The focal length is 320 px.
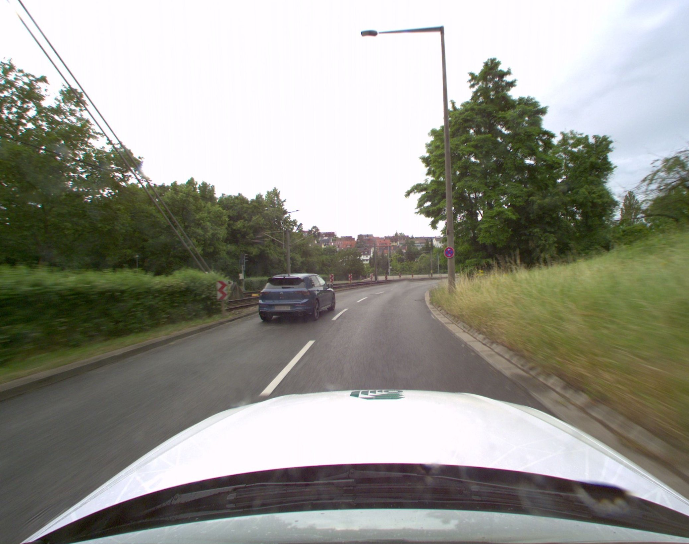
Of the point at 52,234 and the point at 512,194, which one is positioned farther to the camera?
the point at 52,234

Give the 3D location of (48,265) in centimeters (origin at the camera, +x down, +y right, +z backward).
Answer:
(-12, -555, -661)

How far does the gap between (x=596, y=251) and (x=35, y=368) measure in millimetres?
26642

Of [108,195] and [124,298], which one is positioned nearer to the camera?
[124,298]

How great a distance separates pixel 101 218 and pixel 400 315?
28.4 meters

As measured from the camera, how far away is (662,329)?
3.48 meters

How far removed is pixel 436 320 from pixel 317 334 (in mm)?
3719

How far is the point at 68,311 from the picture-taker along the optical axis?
6.89m

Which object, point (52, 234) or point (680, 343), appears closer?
point (680, 343)

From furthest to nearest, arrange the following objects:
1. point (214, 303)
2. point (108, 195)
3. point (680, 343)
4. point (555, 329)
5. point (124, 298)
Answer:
point (108, 195), point (214, 303), point (124, 298), point (555, 329), point (680, 343)

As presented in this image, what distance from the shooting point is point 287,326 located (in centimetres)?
886

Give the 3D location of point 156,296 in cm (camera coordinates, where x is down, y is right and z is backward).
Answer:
(64, -502, -919)

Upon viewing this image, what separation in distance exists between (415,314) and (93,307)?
28.2ft

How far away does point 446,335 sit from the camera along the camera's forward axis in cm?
725

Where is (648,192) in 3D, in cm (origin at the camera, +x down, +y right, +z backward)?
(-329, 1289, -1246)

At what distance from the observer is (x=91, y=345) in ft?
22.1

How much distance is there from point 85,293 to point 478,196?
74.6ft

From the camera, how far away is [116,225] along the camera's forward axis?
27908mm

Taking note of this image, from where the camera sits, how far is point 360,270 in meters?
69.9

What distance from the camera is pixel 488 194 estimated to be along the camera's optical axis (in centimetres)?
2163

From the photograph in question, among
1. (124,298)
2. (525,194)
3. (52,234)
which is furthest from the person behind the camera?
(52,234)

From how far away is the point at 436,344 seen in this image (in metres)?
6.38

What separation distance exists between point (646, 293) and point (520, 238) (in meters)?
20.6
